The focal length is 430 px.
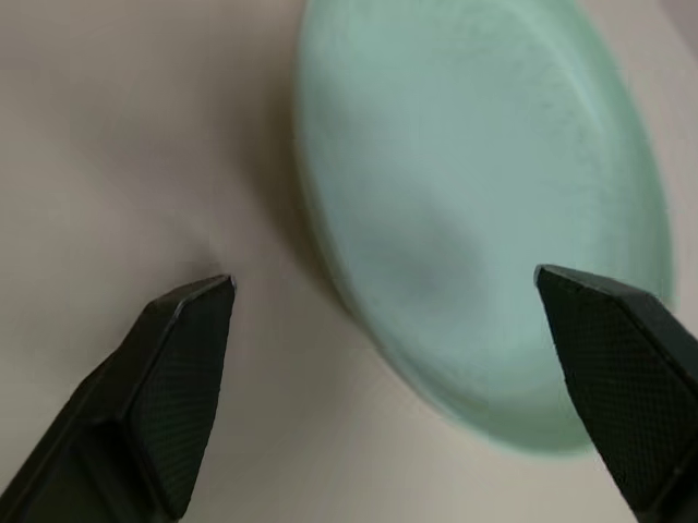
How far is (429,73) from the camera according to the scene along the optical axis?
163mm

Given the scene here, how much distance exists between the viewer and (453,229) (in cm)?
15.4

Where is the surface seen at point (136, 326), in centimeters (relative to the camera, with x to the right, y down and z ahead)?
(-3.3, 1.1, 6.9)

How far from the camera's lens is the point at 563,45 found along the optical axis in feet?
0.673

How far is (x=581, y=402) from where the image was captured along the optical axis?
84 millimetres

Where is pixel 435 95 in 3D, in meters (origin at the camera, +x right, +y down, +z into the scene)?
(0.035, -0.063, 0.164)

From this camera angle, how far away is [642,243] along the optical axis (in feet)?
0.665

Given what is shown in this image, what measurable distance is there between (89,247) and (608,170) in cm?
22.6

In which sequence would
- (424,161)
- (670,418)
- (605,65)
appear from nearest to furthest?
(670,418), (424,161), (605,65)

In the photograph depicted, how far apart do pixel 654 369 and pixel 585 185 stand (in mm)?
170

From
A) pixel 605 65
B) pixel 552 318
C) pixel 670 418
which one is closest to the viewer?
pixel 670 418

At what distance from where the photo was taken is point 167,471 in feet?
0.214

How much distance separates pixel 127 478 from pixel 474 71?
0.601 feet

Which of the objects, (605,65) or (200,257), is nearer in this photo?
(200,257)

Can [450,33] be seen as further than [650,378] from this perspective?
Yes

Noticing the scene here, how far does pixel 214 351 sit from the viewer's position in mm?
85

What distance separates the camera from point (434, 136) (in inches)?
6.28

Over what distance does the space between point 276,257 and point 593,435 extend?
8.4cm

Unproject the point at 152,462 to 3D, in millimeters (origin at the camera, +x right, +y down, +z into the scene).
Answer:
(-28, 29, 61)

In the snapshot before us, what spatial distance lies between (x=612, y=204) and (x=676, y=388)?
0.177m

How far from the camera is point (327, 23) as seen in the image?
0.133 meters

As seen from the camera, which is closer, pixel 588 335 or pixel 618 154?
pixel 588 335
